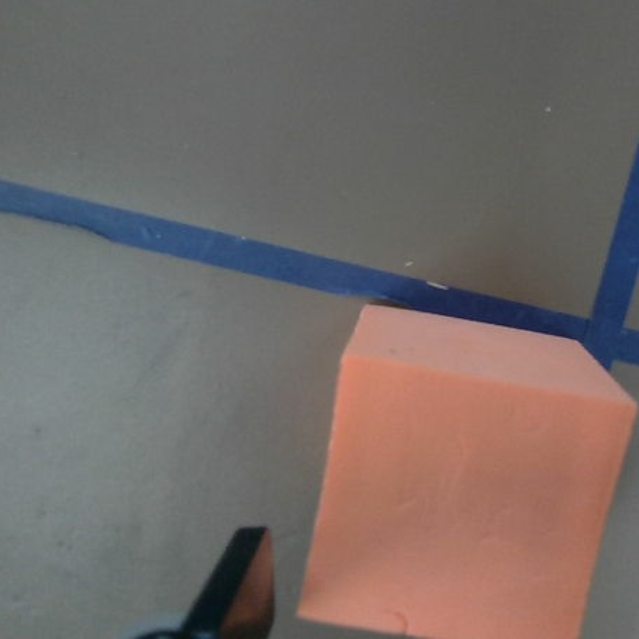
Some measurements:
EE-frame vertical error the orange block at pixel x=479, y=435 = Up 0.034 m
